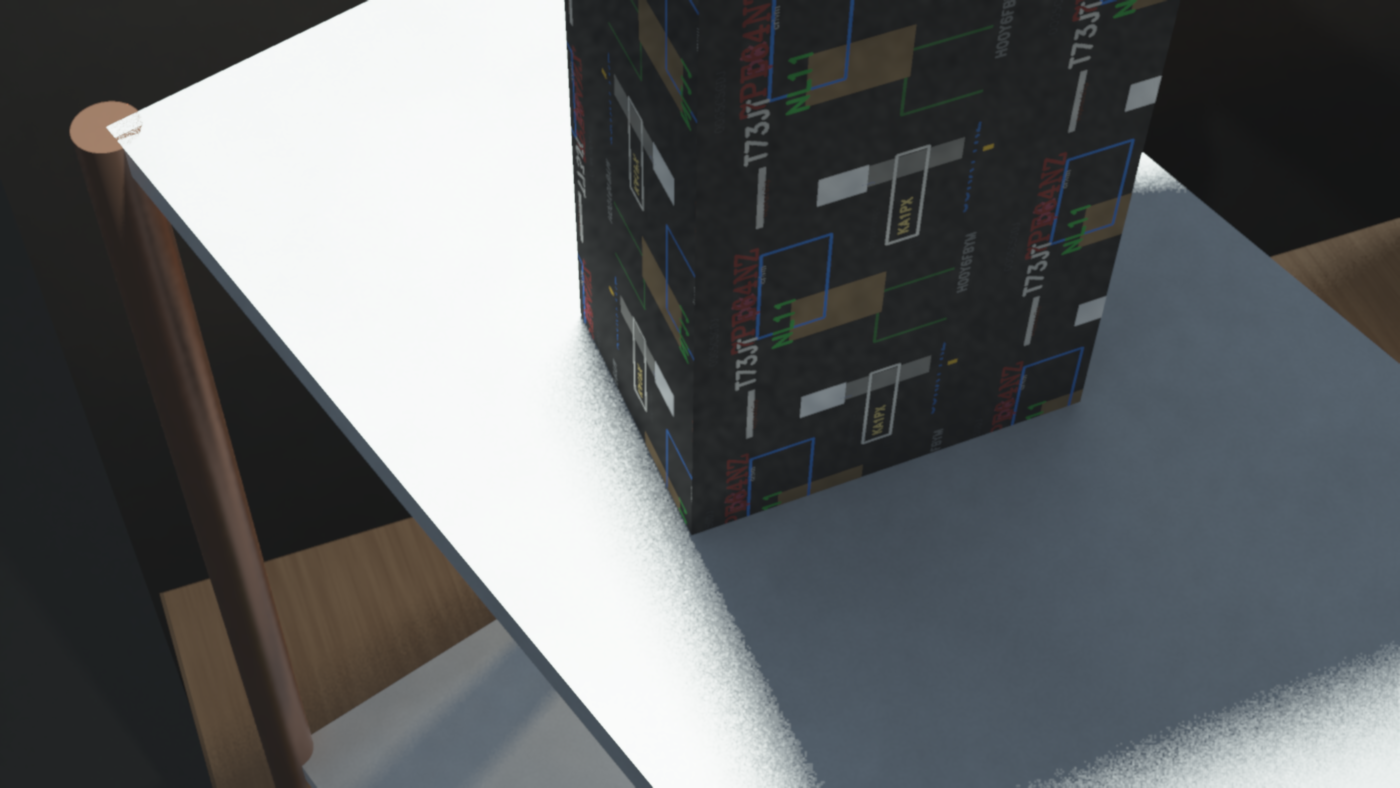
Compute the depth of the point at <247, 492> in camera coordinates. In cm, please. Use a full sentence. The point at <247, 492> lies at roughly 121.8 centimetres from the camera.
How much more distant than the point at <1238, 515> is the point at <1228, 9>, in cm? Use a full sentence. Relative to the point at <1238, 515>, the point at <1228, 9> is further back by 78.4 centimetres.
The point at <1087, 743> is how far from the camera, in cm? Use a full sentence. The point at <1087, 743> lies at roughly 39.7 centimetres from the camera.
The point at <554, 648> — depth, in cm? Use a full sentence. From where the picture was taken, the point at <554, 648> is about 40.8 centimetres away.
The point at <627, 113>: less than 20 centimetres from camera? Nope
